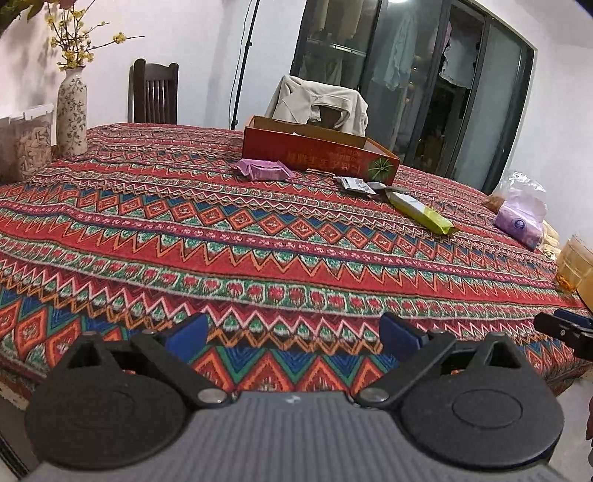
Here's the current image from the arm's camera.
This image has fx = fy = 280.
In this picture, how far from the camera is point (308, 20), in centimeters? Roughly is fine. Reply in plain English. Along the camera's viewing axis, point (308, 20) is 158 cm out.
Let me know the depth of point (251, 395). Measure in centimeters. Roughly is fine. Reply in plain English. Point (251, 395) is at a depth of 6 cm.
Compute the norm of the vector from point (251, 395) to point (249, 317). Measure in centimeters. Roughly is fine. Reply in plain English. The real-world distance between point (251, 395) and point (249, 317) is approximately 14 cm.
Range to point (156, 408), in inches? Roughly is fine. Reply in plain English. From the lens, point (156, 408) is about 2 in away.
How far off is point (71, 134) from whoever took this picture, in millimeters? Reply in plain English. From where the picture was taken, point (71, 134) is about 393 mm away.
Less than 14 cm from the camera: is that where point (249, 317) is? no
